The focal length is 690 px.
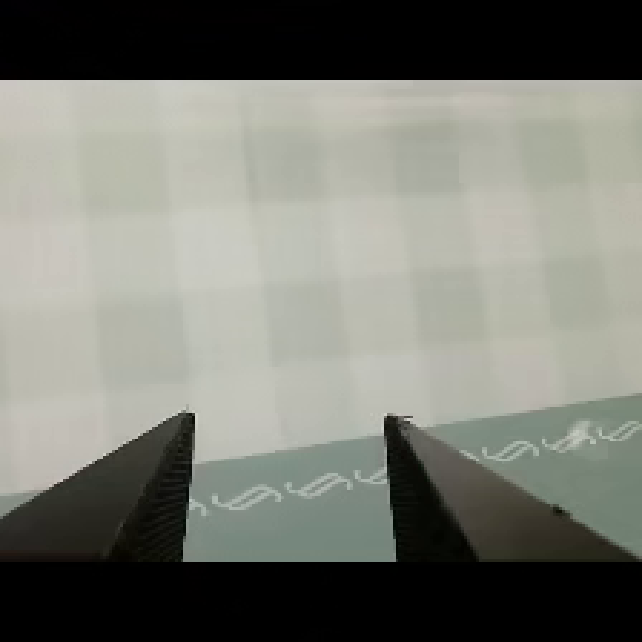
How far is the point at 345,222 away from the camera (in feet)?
1.162

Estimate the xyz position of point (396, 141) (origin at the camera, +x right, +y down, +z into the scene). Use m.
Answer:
(0.052, -0.102, 0.368)

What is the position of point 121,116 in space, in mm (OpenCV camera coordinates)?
(-85, -104, 330)

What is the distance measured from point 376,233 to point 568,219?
11.9cm

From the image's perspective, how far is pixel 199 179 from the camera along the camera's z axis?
336 mm

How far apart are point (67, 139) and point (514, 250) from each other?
23.8 centimetres

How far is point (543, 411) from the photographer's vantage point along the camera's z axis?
369 mm

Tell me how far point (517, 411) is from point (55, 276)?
0.241 metres

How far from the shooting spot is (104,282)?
1.041 feet

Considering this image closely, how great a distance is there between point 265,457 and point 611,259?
0.759ft

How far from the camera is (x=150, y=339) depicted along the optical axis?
0.319m

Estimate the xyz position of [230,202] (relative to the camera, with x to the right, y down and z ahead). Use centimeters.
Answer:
(-3.4, -6.4, 33.9)

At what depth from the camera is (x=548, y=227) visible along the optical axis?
387 mm

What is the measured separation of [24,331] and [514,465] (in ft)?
0.821

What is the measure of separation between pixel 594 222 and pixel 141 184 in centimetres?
25.4

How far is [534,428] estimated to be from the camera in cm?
36.6

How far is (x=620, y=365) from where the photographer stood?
38.6 cm

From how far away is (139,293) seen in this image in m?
0.321
